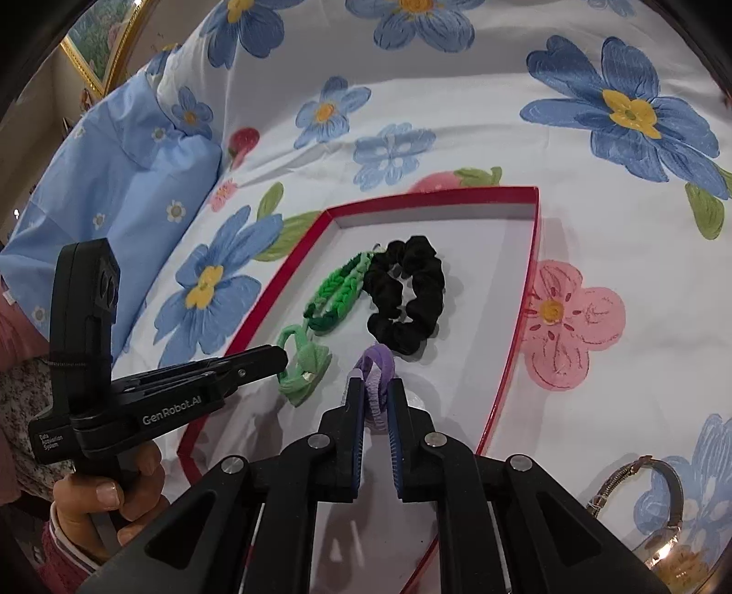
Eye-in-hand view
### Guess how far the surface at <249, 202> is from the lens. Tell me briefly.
Maybe 16.1 in.

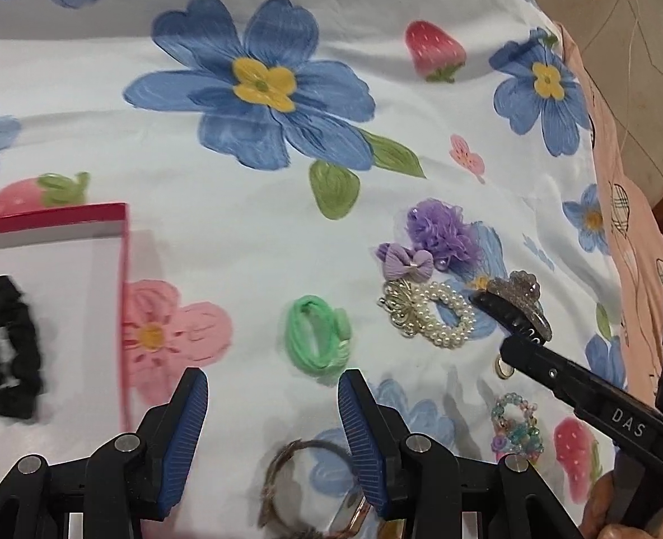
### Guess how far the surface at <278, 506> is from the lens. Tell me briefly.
Maybe 5.9 in.

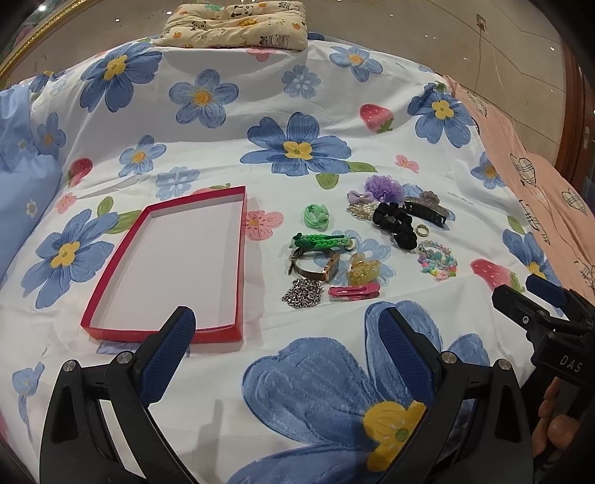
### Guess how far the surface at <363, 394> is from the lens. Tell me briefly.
Maybe 6.1 in.

